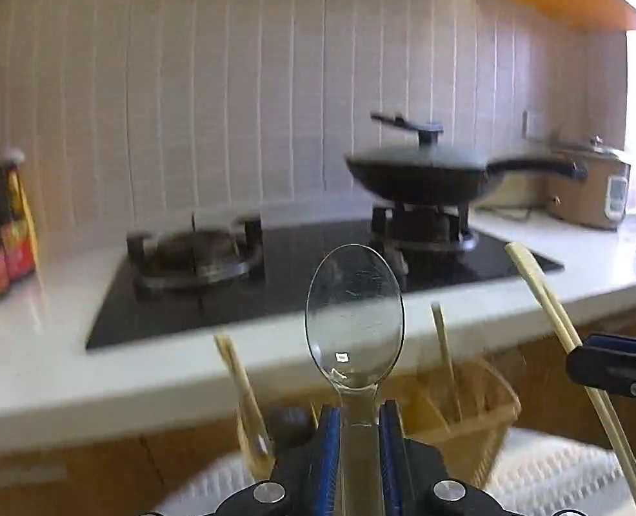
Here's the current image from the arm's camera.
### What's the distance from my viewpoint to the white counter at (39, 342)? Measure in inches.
Approximately 16.1 in.

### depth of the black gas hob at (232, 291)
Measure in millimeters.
The camera is 519 mm from the black gas hob at (232, 291).

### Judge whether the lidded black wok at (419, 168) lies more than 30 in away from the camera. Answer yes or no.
No

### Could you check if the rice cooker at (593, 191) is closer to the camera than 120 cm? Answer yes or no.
Yes

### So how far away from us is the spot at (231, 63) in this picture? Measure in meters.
Maybe 0.803 m.

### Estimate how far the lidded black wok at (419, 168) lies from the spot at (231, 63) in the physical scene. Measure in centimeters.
About 50.5 cm, straight-line.

